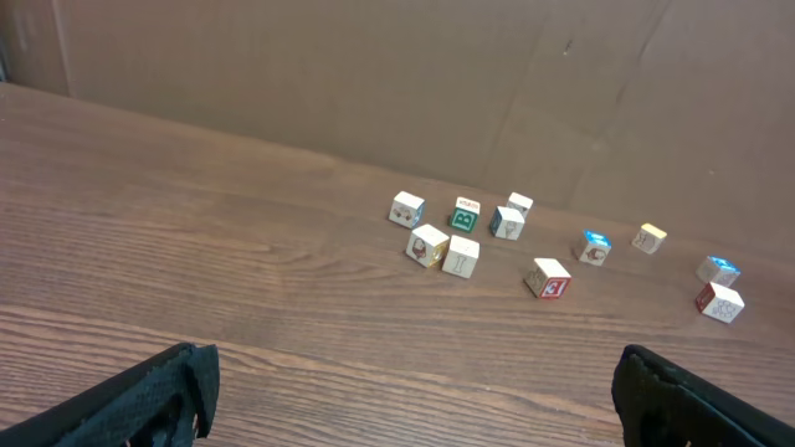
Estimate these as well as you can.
Input: Please find the distance between the hammer-print cube @ (406, 210) and the gripper's fingertips.
[A] 180.2 centimetres
[B] 82.1 centimetres
[C] 395.1 centimetres
[D] 37.5 centimetres
Output: D
Input: Would lining up on the pale hammer-printed wooden cube @ (465, 248) mean heading right?
[A] Yes
[B] No
Output: A
Input: how far ahead of the gripper tips is the pale hammer-printed wooden cube @ (465, 248) along its axis
[A] 14.0 centimetres
[B] 59.2 centimetres
[C] 28.8 centimetres
Output: C
